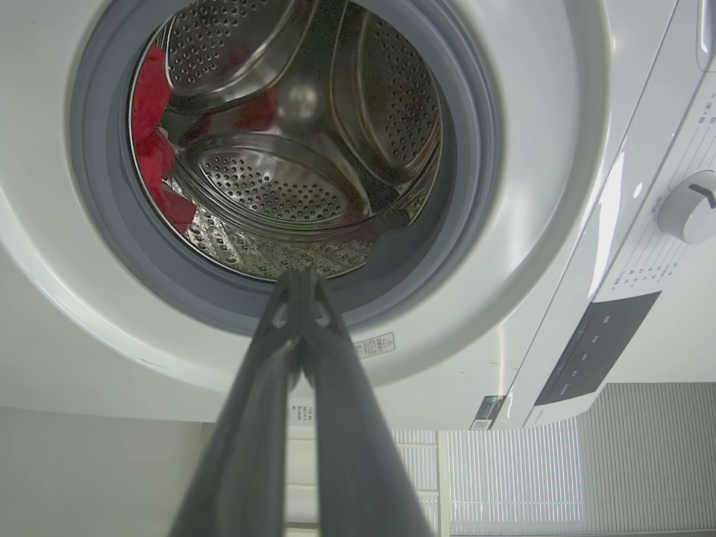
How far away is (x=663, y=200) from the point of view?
0.317 m

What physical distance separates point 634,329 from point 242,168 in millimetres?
624

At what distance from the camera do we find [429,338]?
401 millimetres

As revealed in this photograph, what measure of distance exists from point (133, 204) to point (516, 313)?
387mm

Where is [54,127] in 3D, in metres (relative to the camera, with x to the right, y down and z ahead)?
(-0.241, -0.113, 0.256)

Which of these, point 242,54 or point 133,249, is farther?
point 242,54

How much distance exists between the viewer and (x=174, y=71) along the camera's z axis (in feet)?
1.846

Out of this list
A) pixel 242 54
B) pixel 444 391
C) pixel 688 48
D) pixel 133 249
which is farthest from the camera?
pixel 242 54

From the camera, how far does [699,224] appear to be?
31.2 centimetres

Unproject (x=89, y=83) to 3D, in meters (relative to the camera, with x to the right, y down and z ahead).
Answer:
(-0.198, -0.138, 0.241)

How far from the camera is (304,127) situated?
63.7 centimetres

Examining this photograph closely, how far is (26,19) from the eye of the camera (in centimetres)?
21.4

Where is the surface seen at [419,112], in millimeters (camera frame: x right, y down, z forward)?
(101, -259, 622)

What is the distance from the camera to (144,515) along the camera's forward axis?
99.4 centimetres

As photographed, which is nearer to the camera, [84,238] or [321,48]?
[84,238]

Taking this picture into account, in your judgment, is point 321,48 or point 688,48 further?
point 321,48

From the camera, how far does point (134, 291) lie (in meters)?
0.351

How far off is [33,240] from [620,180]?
0.508 metres

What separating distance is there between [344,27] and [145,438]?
1.145 meters

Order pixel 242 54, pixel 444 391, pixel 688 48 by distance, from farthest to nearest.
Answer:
pixel 242 54 > pixel 444 391 > pixel 688 48

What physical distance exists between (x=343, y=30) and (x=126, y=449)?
3.588 feet

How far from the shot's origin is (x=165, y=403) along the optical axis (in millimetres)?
418

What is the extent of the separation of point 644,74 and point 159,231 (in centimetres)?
43.7
